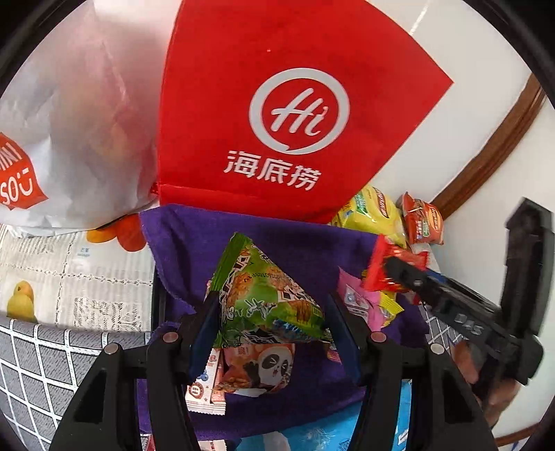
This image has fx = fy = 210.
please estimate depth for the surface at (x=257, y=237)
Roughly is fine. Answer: 24 centimetres
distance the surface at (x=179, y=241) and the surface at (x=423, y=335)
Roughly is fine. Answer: 34 centimetres
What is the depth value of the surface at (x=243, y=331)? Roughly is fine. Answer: 10 centimetres
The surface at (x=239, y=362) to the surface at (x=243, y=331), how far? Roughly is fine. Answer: 5 centimetres
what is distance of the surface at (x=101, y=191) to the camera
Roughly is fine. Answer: 15 centimetres
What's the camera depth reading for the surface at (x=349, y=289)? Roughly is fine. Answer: 18 centimetres
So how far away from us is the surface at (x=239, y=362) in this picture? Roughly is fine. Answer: 13 centimetres
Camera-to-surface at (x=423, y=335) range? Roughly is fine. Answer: 23 centimetres
